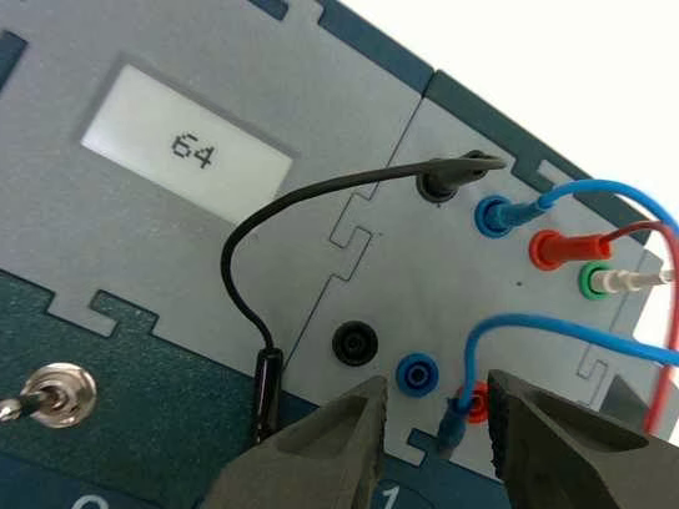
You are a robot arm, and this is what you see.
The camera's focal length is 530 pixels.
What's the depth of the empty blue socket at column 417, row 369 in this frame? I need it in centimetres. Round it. 17 cm
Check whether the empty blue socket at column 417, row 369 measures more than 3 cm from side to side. No
